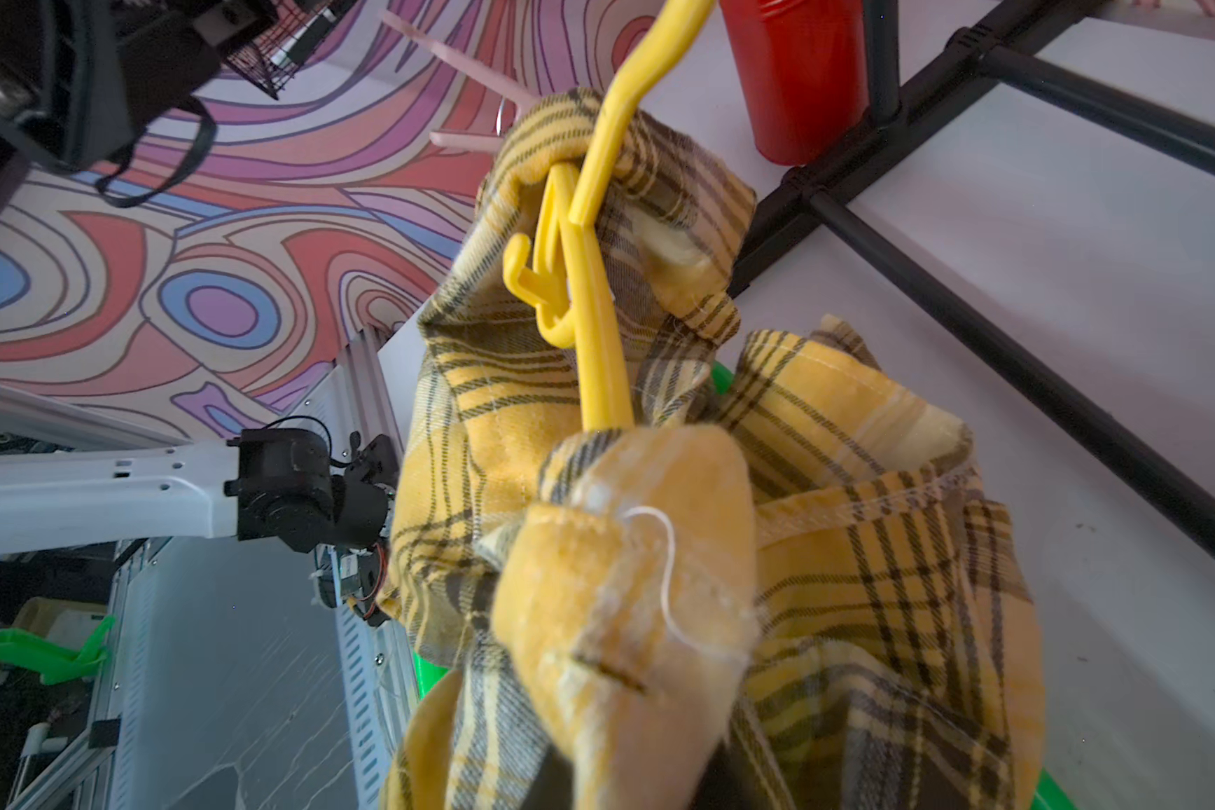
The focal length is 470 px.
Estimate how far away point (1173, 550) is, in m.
0.238
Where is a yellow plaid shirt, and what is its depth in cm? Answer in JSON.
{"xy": [853, 665], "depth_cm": 8.3}
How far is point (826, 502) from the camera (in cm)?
16.0
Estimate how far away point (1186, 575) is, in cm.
23.3
